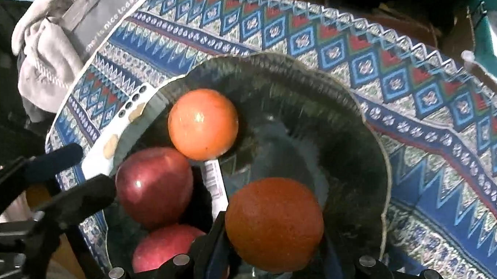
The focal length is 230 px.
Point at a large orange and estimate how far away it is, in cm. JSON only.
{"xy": [274, 220], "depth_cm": 8.8}
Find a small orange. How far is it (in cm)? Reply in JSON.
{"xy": [203, 121], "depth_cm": 17.2}
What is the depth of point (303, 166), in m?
0.189
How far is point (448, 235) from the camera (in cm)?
13.0
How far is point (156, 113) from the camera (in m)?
0.228
